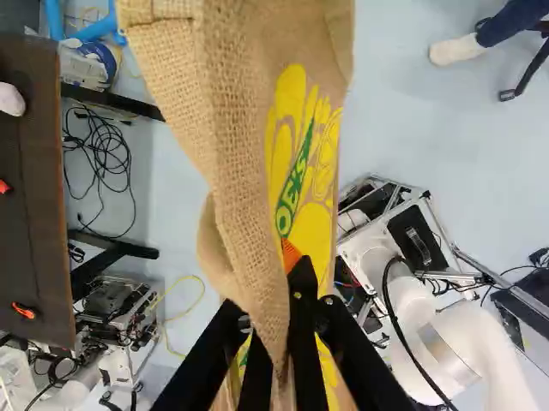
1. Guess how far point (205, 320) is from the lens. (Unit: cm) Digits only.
155.9
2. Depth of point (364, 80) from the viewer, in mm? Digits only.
1061
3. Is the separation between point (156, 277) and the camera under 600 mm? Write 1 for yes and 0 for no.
0
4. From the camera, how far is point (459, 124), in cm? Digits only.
111.9
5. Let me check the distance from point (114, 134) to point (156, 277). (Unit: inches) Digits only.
37.3
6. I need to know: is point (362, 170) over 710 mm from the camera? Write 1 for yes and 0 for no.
1
